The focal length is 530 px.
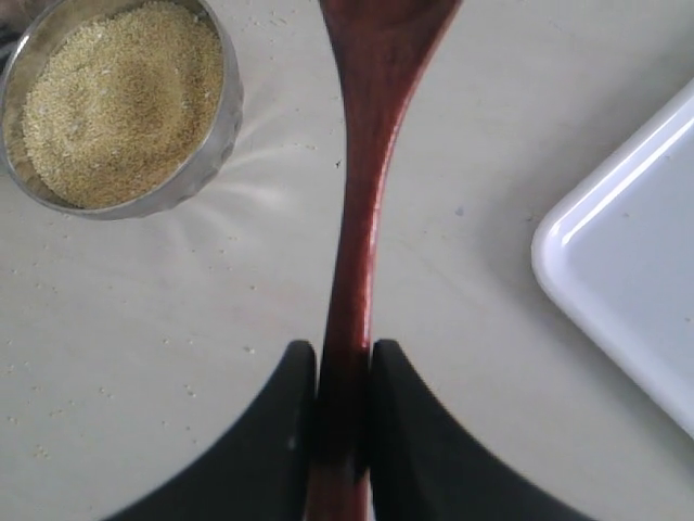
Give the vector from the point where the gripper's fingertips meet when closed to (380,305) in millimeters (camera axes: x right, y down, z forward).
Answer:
(20, 6, 173)

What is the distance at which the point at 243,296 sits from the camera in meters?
0.313

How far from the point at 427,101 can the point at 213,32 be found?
12.7cm

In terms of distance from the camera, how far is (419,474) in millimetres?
69

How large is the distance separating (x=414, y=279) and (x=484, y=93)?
0.370ft

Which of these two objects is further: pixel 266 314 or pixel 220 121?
pixel 266 314

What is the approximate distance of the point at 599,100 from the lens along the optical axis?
28.9cm

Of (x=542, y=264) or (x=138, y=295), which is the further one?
(x=138, y=295)

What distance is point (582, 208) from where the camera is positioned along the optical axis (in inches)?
10.76

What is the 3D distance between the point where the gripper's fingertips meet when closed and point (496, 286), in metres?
0.179

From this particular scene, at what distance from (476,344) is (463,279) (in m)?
0.034

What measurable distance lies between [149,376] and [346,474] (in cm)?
25.0

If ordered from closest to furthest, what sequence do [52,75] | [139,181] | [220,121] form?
[220,121] → [139,181] → [52,75]

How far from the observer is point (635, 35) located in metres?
0.292

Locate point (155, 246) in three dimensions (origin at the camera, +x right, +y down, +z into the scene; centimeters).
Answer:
(-11.7, 0.6, 33.4)

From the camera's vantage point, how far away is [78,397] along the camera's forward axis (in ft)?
1.057

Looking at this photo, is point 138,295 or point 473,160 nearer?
point 473,160

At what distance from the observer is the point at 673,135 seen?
0.274 meters

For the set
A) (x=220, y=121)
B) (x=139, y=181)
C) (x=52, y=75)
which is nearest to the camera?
(x=220, y=121)

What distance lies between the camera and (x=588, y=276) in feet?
0.887

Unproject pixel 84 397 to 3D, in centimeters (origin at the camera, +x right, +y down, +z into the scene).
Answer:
(-15.5, 9.6, 32.2)

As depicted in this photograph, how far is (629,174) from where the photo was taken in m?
0.274

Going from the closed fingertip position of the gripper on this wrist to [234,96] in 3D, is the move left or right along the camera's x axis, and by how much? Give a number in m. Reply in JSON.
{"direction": "left", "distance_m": 0.056}

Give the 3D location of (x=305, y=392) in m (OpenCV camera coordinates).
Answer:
(-0.007, 0.027, 0.093)

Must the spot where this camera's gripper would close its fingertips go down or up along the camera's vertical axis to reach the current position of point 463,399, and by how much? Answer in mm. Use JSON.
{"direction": "down", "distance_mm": 51}

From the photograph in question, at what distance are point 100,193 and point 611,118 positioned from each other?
27.7cm

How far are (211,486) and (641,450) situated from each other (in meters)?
0.248
